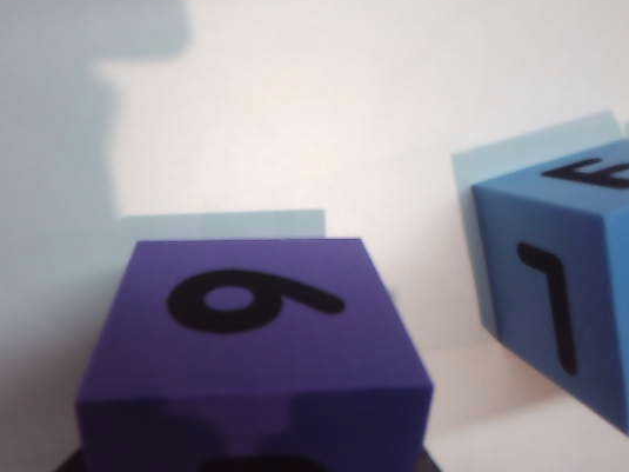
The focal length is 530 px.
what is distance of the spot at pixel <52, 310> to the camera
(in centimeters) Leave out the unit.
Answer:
13.4
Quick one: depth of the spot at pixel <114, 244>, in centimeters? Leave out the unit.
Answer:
13.3
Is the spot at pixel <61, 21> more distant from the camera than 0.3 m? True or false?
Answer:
false
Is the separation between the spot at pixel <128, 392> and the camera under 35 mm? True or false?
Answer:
false
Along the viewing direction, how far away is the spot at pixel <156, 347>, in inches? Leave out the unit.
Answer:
3.2
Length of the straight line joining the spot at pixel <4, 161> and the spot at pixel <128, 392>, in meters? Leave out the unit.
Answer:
0.079
